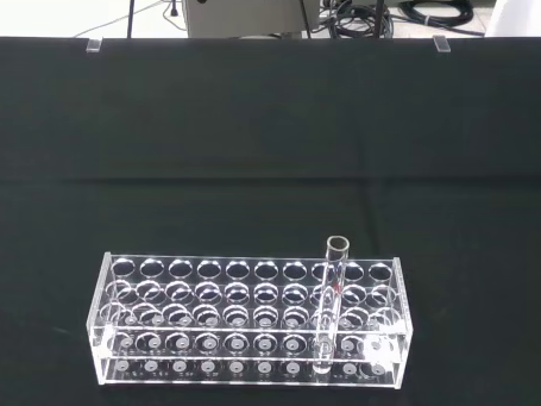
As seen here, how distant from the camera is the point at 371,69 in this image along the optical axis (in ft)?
3.340

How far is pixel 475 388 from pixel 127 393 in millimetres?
286

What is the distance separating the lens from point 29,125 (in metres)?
0.878

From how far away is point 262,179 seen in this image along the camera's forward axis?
0.815m

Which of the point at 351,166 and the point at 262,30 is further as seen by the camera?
the point at 262,30

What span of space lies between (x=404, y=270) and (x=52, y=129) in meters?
0.452

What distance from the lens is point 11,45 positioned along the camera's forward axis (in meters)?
1.025

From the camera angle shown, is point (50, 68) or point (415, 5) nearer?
point (50, 68)

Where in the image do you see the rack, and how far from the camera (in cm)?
(249, 320), 59.2 cm

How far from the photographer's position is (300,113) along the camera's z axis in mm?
922

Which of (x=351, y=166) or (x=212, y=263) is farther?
(x=351, y=166)

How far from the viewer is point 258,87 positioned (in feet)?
3.181

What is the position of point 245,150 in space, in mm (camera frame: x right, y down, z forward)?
(-29, -62, 856)

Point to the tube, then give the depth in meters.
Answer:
(331,303), 0.571 meters

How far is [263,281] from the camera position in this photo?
0.610 meters

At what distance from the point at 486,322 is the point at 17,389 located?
0.411 meters

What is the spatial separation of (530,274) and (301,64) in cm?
45.4

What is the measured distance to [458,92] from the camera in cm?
97.9

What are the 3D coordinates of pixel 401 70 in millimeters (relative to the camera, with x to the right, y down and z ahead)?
(182, -184, 1018)
